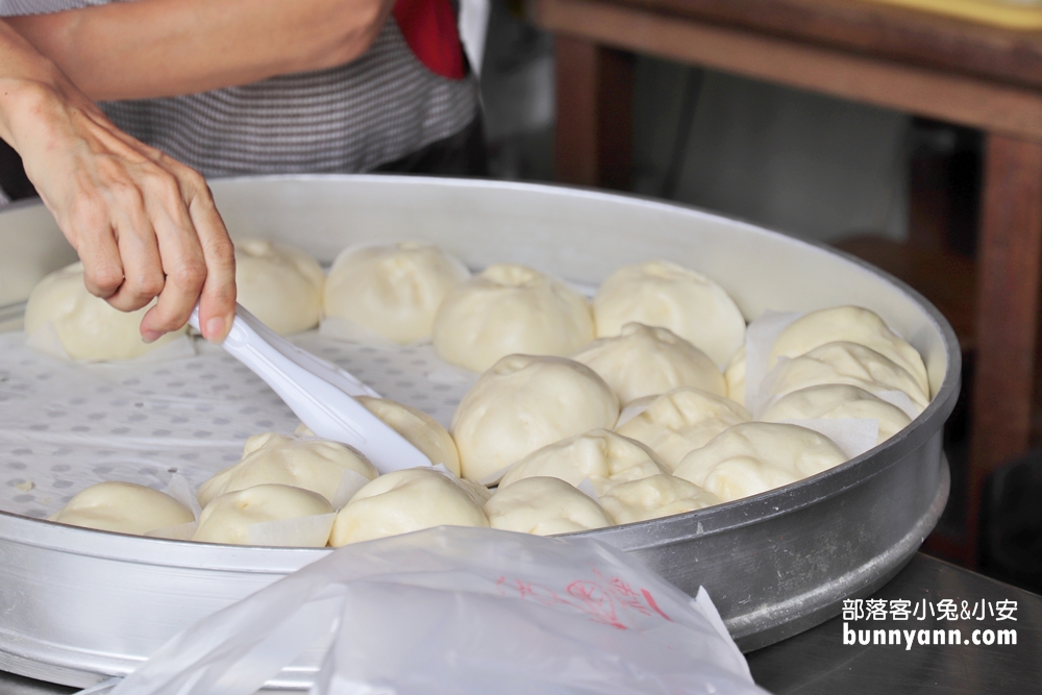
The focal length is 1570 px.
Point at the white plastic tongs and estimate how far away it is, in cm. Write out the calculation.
Location: (318, 392)
Opposite edges: (197, 306), (414, 467)
Apparent size = sqrt((414 - 197)^2 + (467 - 306)^2) = 270 px
True size ≈ 16.0 cm
Depth = focal length * true size / apparent size = 1570 * 16.0 / 270 = 93.0 cm
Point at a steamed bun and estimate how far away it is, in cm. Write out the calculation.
Location: (288, 466)
Opposite edges: (200, 487), (367, 460)
Apparent size = sqrt((367 - 200)^2 + (487 - 460)^2) = 169 px
True size ≈ 9.4 cm
Depth = focal length * true size / apparent size = 1570 * 9.4 / 169 = 87.3 cm
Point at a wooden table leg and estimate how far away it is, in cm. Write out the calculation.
Location: (594, 114)
Opposite edges: (588, 41), (600, 187)
Apparent size = sqrt((600 - 588)^2 + (187 - 41)^2) = 146 px
True size ≈ 17.4 cm
Depth = focal length * true size / apparent size = 1570 * 17.4 / 146 = 187.1 cm
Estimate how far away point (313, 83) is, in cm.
121.0
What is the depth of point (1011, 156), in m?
1.414
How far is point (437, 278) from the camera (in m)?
1.166
